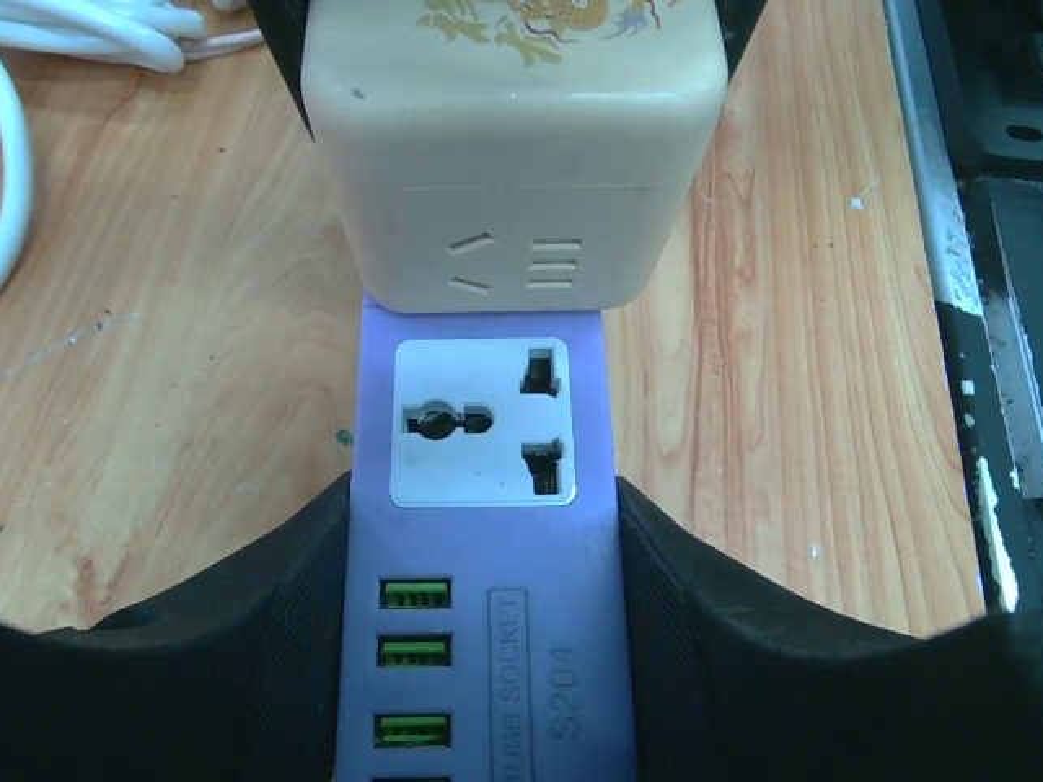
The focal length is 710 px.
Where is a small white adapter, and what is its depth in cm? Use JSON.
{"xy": [512, 114], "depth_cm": 8.6}
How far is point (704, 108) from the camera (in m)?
0.088
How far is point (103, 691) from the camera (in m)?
0.050
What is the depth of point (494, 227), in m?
0.107
